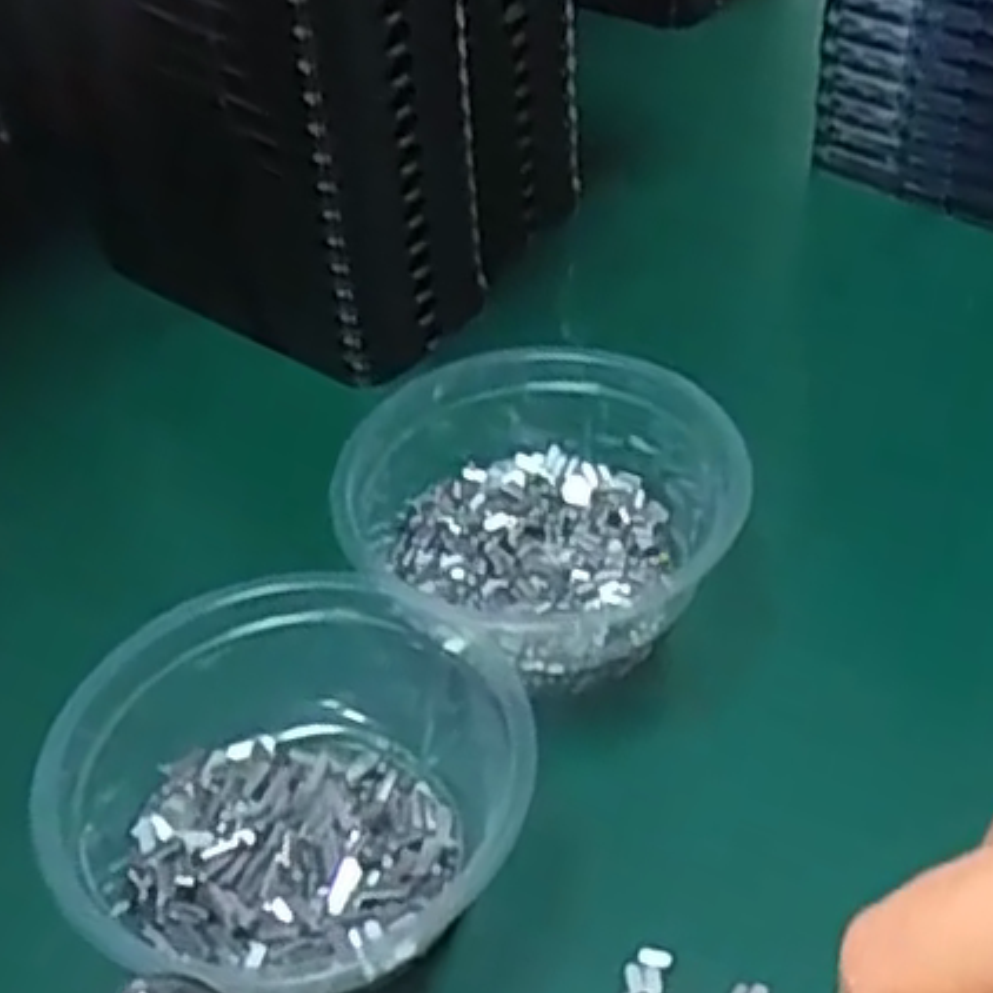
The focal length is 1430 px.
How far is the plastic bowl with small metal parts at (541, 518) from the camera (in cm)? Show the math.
Edge pixels: (378, 404), (685, 610)
Real size ≈ 10.6 cm
Size in the image = √((685 − 378)² + (610 − 404)²) = 370 px
Depth = focal length × real size ÷ size in the image = 1430 × 10.6 ÷ 370 = 41.0 cm
